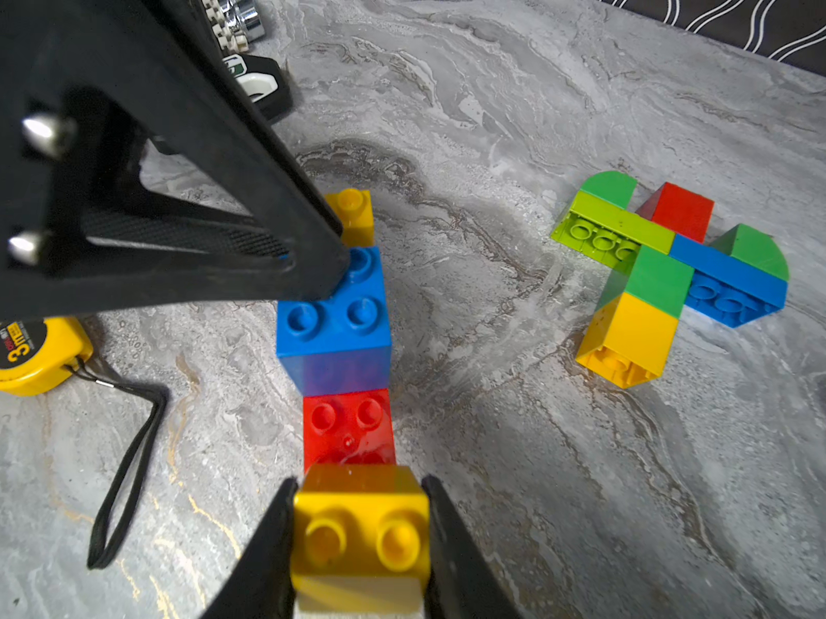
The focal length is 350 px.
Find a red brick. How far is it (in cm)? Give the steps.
Pixel: (348, 426)
Endpoints: (303, 434), (392, 426)
Size in the image = sqrt((392 - 303)^2 + (434 - 426)^2) = 89 px
Actual size ≈ 3.0 cm
Depth = focal length * actual size / size in the image = 350 * 3.0 / 89 = 11.8 cm
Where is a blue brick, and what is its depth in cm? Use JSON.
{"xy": [335, 316], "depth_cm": 9.6}
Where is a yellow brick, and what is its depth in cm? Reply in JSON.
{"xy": [353, 214], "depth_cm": 12.3}
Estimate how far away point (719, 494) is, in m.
0.196
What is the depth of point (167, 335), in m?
0.243
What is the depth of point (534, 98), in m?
0.325
